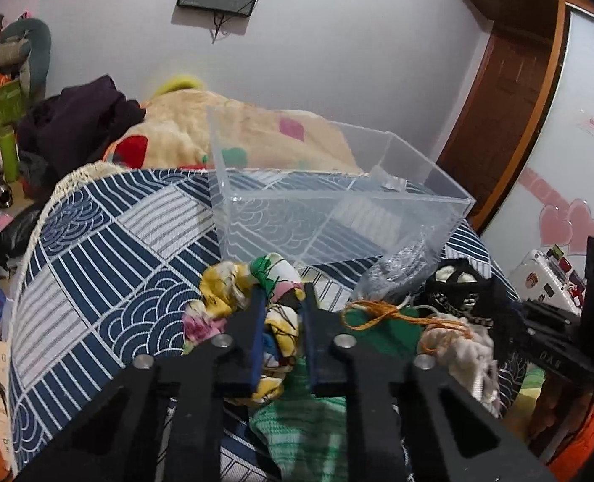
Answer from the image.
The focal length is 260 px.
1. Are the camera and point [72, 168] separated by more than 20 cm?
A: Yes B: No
A: Yes
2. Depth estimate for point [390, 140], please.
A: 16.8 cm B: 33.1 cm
B: 33.1 cm
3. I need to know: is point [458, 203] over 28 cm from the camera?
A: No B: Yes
A: No
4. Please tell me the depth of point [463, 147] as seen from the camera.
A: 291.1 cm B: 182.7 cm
B: 182.7 cm
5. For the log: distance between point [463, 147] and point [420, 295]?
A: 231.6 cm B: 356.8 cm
A: 231.6 cm
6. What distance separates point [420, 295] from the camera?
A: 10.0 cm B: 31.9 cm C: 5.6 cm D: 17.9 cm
D: 17.9 cm
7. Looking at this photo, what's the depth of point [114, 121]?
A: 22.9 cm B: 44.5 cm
B: 44.5 cm
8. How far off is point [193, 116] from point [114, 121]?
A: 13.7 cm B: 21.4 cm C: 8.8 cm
B: 21.4 cm
